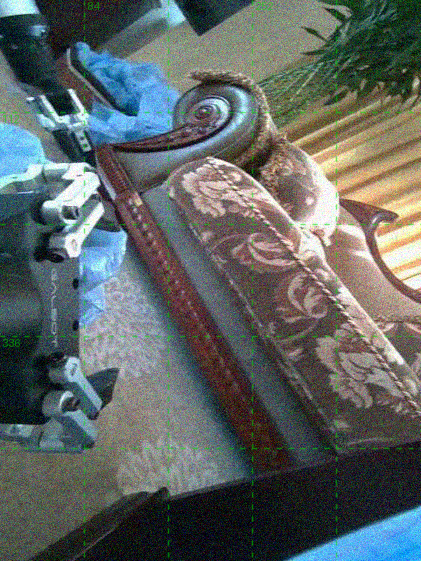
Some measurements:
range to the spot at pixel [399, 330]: 1.27 m
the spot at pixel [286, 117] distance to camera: 2.34 m
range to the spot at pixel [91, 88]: 1.41 m
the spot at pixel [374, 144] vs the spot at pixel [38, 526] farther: the spot at pixel [374, 144]
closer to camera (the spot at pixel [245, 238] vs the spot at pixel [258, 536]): the spot at pixel [258, 536]
